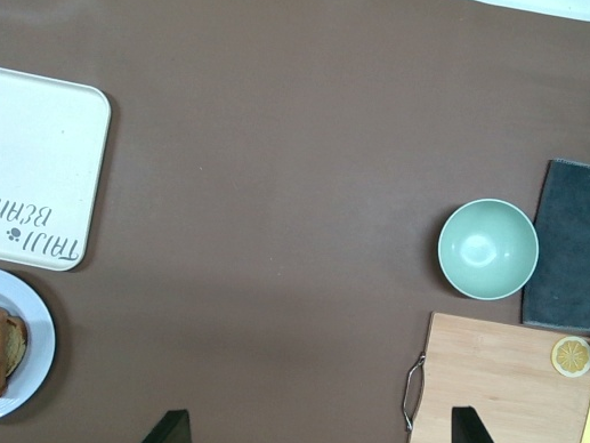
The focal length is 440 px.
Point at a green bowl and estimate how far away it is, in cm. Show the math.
Pixel: (487, 243)
Opposite edges: (438, 249), (538, 249)
Apparent size = 538 − 438 = 100 px
Physical size ≈ 13.1 cm
Distance = focal length × physical size ÷ apparent size = 440 × 13.1 ÷ 100 = 57.6 cm
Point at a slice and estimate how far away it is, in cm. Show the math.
Pixel: (571, 352)
Opposite edges: (572, 336), (572, 377)
Apparent size = 377 − 336 = 41 px
Physical size ≈ 5.9 cm
Distance = focal length × physical size ÷ apparent size = 440 × 5.9 ÷ 41 = 63.3 cm
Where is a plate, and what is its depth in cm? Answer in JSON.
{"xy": [5, 291], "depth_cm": 61.2}
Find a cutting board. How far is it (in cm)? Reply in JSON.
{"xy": [490, 367], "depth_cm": 62.5}
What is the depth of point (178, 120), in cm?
62.6
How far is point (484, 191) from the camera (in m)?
0.630
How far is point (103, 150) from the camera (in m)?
0.625
